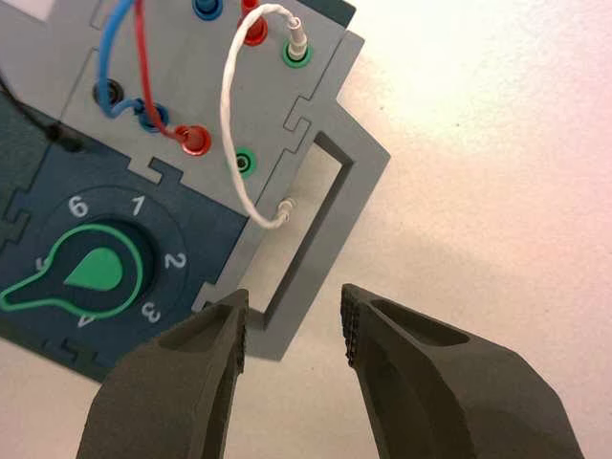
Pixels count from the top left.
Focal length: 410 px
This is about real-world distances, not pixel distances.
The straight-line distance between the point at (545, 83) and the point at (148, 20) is 26 centimeters.
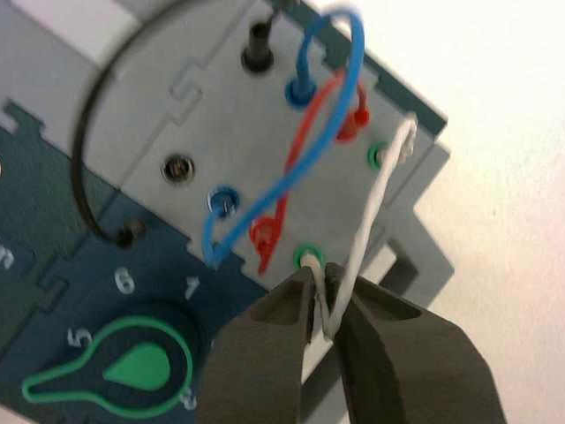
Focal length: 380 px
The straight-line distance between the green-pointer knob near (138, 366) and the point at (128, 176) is 8 centimeters.
